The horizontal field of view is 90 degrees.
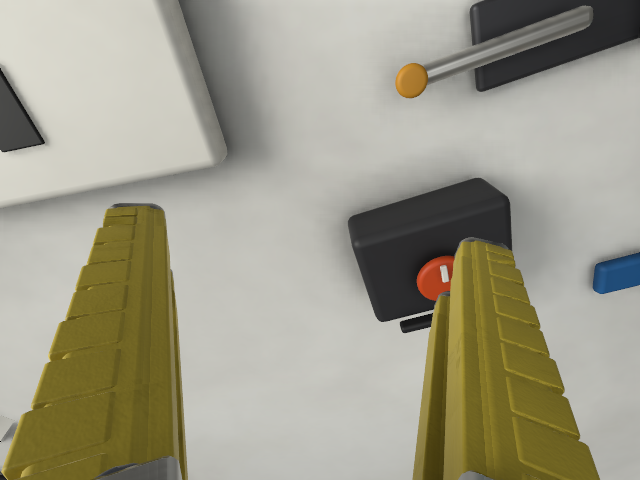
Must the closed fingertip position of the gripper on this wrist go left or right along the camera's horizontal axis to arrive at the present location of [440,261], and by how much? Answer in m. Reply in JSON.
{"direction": "right", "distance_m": 0.099}

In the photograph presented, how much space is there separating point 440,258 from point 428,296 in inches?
1.43

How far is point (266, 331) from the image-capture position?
388mm

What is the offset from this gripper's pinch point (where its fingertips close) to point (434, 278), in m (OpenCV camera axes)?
(0.096, 0.021, 0.114)

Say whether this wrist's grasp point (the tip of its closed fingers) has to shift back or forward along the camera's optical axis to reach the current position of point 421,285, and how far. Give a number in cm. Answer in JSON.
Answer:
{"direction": "forward", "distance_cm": 11.8}

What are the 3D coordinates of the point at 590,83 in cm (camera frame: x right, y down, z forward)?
(21.7, -12.5, 25.7)

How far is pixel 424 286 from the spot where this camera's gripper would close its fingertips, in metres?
0.15

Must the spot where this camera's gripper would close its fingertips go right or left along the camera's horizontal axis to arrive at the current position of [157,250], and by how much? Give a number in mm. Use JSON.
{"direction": "left", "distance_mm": 49}

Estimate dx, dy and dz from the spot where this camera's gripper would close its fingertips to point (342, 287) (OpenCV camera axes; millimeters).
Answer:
(28, 43, 210)

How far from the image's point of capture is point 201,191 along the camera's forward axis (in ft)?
0.98

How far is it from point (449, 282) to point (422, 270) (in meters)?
0.03

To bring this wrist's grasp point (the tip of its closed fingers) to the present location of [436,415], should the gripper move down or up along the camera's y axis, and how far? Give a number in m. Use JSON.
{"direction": "down", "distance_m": 0.044}

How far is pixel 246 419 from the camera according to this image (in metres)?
0.48

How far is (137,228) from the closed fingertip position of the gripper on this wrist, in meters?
0.07

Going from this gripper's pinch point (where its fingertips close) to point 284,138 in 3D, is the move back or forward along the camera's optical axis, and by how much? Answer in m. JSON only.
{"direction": "forward", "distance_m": 0.129}

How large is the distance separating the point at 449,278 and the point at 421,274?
0.076 feet

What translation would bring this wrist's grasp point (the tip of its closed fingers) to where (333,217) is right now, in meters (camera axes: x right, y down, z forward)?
(0.017, -0.032, 0.167)

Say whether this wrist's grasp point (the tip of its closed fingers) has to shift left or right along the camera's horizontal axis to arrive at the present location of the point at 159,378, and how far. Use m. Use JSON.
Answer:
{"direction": "left", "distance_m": 0.029}

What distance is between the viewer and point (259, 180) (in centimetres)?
29.3

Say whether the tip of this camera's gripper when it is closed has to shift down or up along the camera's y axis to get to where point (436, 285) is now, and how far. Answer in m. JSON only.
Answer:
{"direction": "down", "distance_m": 0.027}
